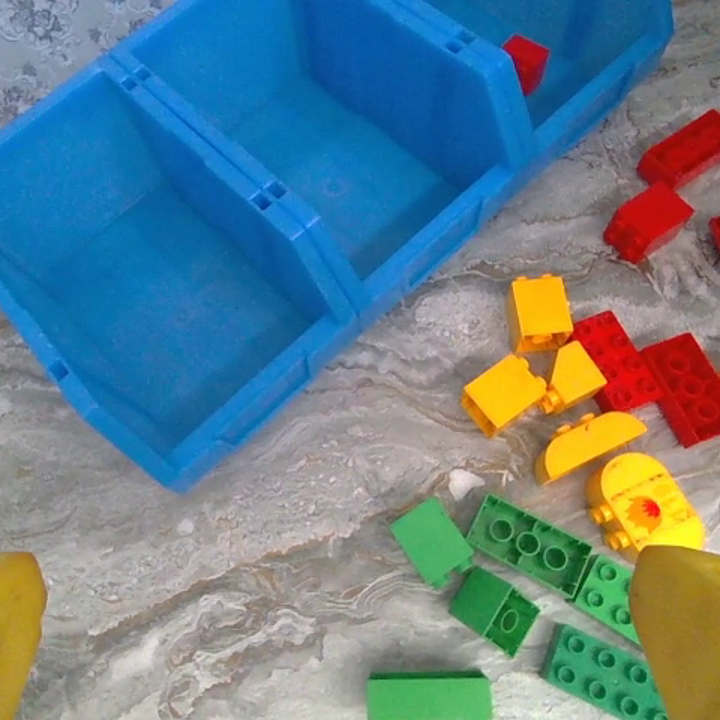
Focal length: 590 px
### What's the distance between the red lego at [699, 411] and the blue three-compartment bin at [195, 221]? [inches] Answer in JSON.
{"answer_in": 14.6}

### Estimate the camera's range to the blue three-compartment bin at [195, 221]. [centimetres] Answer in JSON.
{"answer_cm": 45.7}

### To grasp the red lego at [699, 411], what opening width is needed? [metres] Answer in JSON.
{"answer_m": 0.038}

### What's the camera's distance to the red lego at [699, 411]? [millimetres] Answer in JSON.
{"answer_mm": 352}

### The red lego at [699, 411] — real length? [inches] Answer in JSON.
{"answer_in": 2.4}

